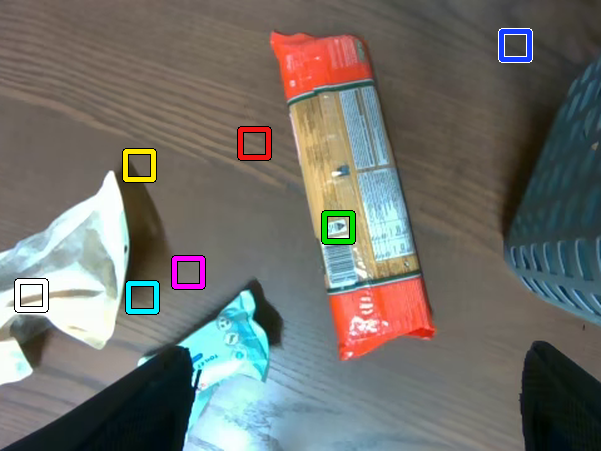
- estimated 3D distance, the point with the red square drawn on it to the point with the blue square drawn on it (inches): 11.2
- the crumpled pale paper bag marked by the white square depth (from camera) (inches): 13.9
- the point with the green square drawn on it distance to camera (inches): 14.4
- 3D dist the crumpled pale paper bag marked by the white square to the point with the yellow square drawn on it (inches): 5.8
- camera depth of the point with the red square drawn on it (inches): 16.0
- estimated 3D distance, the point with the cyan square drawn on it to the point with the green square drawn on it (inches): 7.9
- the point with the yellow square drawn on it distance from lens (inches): 16.2
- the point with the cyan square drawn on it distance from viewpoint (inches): 15.7
